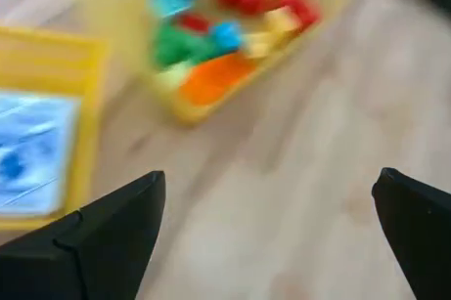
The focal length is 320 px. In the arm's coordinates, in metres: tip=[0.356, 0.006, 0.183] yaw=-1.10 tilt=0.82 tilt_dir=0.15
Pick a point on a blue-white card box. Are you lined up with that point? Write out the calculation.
Blue-white card box: at (13, 153)
Going straight down, the gripper lands at: (182, 233)
Gap right in the image ≈ -0.133 m
Gap up in the image ≈ 0.047 m
Image right, in the arm's axes = (cos(yaw), sin(yaw)) = (cos(-1.10), sin(-1.10)) = (0.454, -0.891)
Image up, in the arm's axes = (-sin(yaw), cos(yaw)) = (0.891, 0.454)
Move = gap right × image right + gap up × image up = -0.133 × (0.454, -0.891) + 0.047 × (0.891, 0.454) = (-0.019, 0.140) m
Goal = tip + move = (0.356, 0.006) + (-0.019, 0.140) = (0.337, 0.146) m
Length of the move = √((-0.019)² + 0.140²) = 0.141 m
Lined up (within 0.02 m)? 0.141 ≥ 0.02, so no
